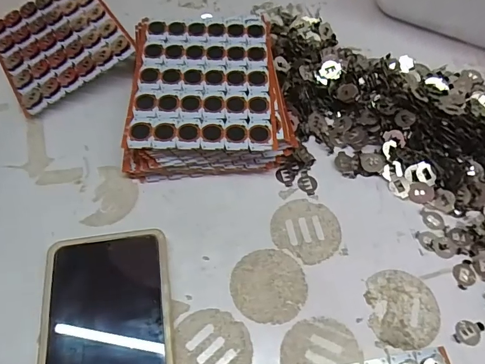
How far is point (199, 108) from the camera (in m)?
0.327
